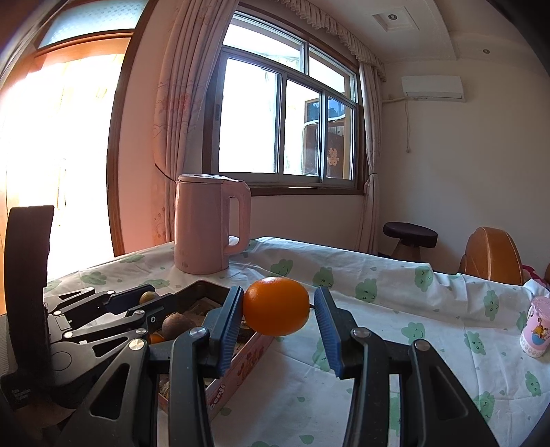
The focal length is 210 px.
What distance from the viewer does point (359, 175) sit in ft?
7.222

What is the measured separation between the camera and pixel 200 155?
3.568ft

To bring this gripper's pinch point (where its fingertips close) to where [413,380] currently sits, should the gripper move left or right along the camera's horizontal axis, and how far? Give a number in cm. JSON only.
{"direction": "right", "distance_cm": 4.7}

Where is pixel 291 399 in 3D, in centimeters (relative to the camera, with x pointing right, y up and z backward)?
(1.5, -17.4, -17.6)

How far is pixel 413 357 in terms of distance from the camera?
0.057 meters

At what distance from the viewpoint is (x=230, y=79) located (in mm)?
1129

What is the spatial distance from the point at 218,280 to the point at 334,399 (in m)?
0.330

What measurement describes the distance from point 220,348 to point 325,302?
0.055 metres

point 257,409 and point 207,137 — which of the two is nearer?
point 257,409

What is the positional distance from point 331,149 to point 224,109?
47.11 inches

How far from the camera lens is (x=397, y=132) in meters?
2.048

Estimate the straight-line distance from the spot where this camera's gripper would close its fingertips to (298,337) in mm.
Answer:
187

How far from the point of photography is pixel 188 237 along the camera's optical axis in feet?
1.445

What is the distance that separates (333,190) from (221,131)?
1164 millimetres

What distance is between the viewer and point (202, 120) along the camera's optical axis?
1.031m

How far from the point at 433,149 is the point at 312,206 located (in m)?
1.658

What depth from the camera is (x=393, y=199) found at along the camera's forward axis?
225.8cm

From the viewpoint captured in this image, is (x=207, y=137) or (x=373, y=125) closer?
(x=207, y=137)

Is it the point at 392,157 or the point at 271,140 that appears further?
the point at 392,157

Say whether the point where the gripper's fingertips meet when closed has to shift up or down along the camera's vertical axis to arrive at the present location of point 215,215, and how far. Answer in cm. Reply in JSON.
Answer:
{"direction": "up", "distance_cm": 8.3}

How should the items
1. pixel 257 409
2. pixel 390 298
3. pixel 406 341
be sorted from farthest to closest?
pixel 390 298 > pixel 406 341 > pixel 257 409

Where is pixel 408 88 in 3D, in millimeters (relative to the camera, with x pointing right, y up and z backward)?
(1556, 1761, -1679)

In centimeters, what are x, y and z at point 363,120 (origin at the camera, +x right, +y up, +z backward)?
(98.5, 134.0, -201.3)

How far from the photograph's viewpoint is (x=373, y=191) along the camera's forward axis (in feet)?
7.084

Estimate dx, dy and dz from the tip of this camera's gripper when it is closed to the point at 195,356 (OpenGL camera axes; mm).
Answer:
(-30, -6, 67)

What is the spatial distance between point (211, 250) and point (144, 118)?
90.0 cm

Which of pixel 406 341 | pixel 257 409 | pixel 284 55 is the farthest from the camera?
pixel 284 55
